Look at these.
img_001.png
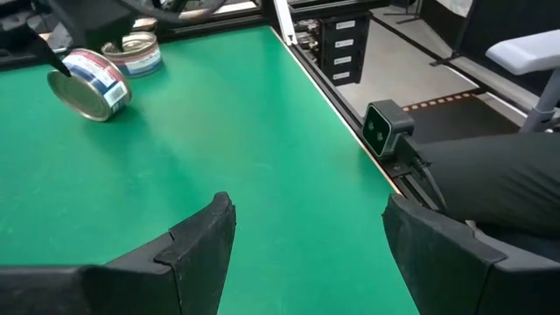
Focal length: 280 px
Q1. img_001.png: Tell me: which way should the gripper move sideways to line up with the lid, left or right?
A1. left

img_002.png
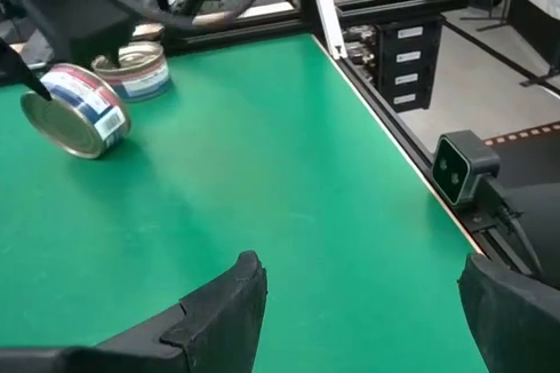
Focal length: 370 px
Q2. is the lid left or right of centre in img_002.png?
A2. left

